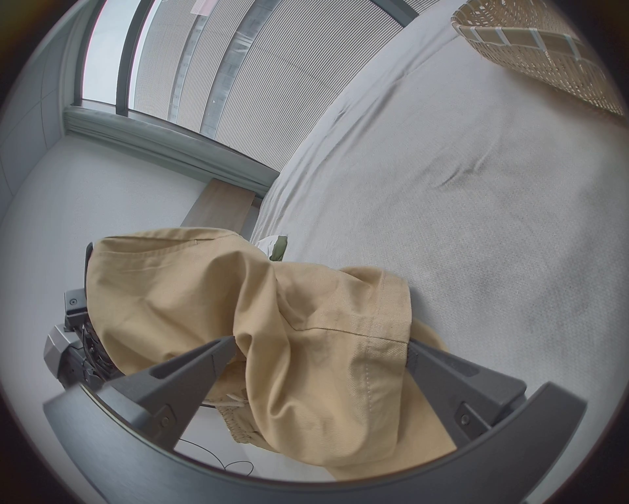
Work out which of point 434,158 and point 455,259 is closer to the camera.
point 455,259
Which is nearer to the camera, would you say: point 461,204 or point 395,235?
point 461,204
how far between point 434,158 and point 325,244
195 millimetres
What's the spatial distance between point 455,259 and point 461,204?
46 millimetres
